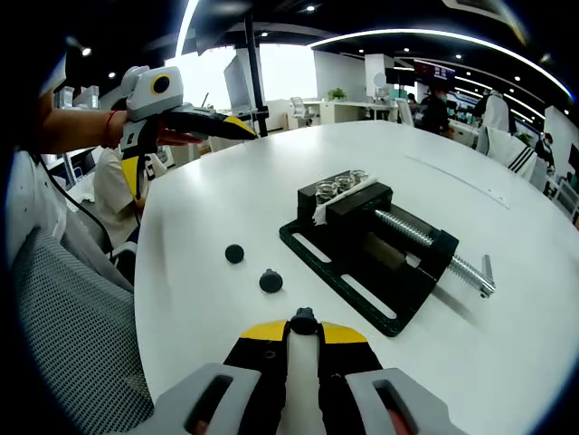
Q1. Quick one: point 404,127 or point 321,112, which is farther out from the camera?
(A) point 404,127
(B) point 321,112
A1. B

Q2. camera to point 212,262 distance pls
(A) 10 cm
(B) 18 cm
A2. B

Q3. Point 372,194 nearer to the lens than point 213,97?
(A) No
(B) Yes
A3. B

